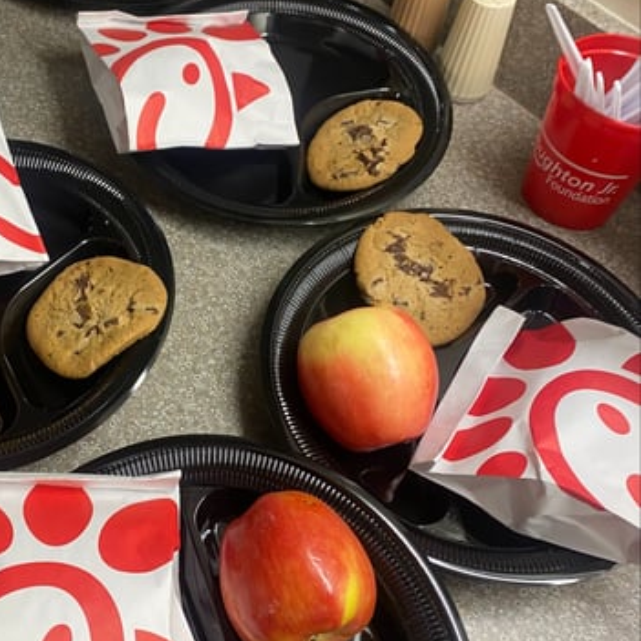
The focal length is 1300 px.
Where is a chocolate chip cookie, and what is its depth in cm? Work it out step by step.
Position in the image: (94, 315)
Opposite edges: (33, 351), (157, 274)
Span in the image = sqrt((157 - 33)**2 + (351 - 274)**2) = 146 px
Actual span ~ 8.9 cm
Depth = focal length * actual span / span in the image = 1300 * 8.9 / 146 = 79.2 cm
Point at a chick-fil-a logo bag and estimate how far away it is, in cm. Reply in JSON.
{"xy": [53, 625], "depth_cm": 65.0}
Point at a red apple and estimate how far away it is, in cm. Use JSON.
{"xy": [294, 577], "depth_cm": 66.1}
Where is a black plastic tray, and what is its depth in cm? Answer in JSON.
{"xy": [0, 322], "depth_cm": 81.7}
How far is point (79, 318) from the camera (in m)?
0.791
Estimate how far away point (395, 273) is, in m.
0.809
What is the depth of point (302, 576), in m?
0.659
